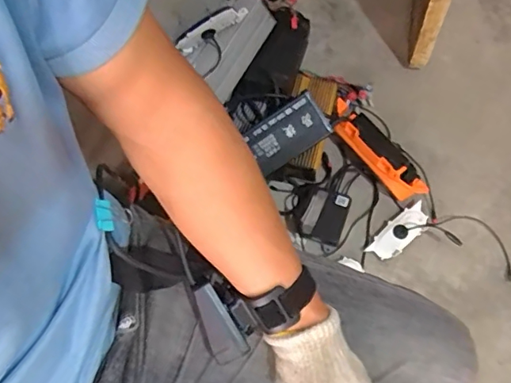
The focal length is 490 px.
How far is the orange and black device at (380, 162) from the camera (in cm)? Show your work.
Edges: (353, 115), (425, 194)
Physical size ≈ 22.2 cm
Apparent size = √((425 - 353)² + (194 - 115)²) = 107 px
Distance = focal length × physical size / apparent size = 490 × 22.2 / 107 = 101.7 cm
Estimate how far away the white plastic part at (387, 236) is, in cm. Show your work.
Edges: (366, 252), (421, 200)
Physical size ≈ 15.0 cm
Apparent size = √((421 - 366)² + (252 - 200)²) = 76 px
Distance = focal length × physical size / apparent size = 490 × 15.0 / 76 = 96.7 cm
